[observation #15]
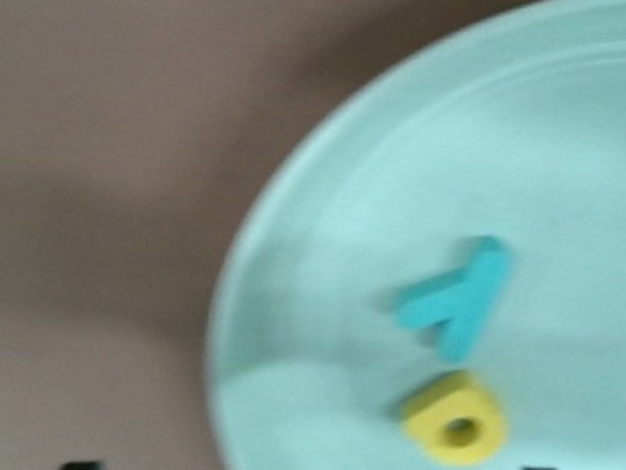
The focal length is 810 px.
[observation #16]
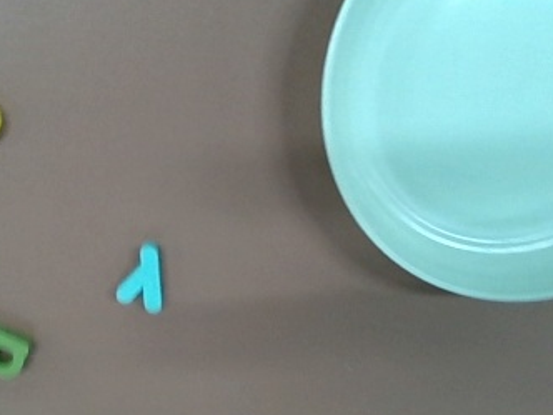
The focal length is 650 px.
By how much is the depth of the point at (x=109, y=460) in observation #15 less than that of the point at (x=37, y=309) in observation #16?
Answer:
71 mm
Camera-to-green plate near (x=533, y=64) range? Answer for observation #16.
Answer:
322 mm
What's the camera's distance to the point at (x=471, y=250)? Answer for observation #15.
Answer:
199 mm
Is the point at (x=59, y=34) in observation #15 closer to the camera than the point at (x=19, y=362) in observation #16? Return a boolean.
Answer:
True
